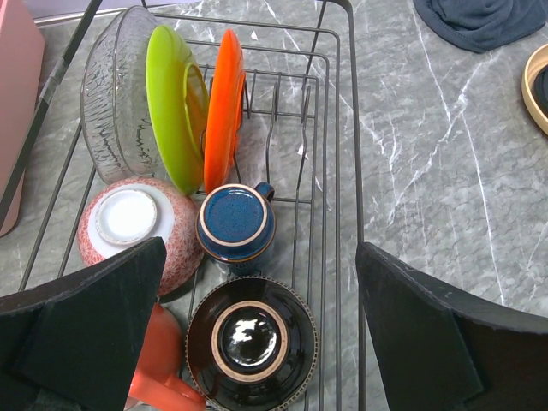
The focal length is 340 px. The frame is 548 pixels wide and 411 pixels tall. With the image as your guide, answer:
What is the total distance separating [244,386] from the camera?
23.4 centimetres

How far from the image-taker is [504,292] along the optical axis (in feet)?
1.118

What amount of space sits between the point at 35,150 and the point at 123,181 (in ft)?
0.552

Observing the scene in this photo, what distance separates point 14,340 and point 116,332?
4.4 centimetres

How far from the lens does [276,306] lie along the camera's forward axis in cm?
25.4

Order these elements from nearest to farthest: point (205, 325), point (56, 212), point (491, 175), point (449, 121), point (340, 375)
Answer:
point (205, 325)
point (340, 375)
point (56, 212)
point (491, 175)
point (449, 121)

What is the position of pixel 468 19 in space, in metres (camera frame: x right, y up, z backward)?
(0.275, 0.265, -0.466)

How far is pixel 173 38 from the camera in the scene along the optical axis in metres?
0.281

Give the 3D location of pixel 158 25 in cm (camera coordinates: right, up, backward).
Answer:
(-9.4, 15.1, -27.5)

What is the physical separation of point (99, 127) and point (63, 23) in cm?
32.6

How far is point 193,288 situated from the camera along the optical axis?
0.325 metres

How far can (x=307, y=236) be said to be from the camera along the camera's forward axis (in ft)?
1.163

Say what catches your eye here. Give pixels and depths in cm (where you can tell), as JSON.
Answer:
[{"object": "lime green plate", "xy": [175, 103], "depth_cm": 26.0}, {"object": "small dark blue cup", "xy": [237, 224], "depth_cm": 24.6}, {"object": "dark brown bowl", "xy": [253, 342], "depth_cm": 23.1}, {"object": "pinkish bowl", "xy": [128, 224], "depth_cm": 26.5}, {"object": "smooth orange mug", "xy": [158, 368], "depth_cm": 21.5}, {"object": "clear ribbed glass bowl", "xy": [107, 94]}]

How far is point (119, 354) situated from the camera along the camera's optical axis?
10.8 cm

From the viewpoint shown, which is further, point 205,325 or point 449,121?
point 449,121

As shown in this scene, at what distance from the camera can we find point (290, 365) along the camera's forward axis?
0.241 metres

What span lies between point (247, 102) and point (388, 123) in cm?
17.8

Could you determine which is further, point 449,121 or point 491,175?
point 449,121
